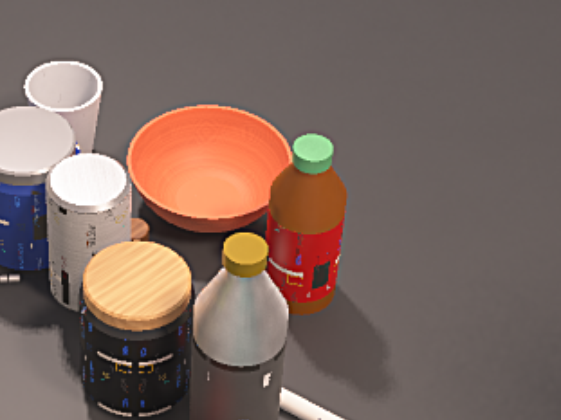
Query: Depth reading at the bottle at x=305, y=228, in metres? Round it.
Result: 1.3
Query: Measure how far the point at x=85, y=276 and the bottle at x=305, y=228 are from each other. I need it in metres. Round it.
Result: 0.2
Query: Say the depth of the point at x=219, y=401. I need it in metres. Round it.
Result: 1.2
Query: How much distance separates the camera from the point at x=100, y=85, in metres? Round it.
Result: 1.5
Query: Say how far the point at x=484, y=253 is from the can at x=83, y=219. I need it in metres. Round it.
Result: 0.4
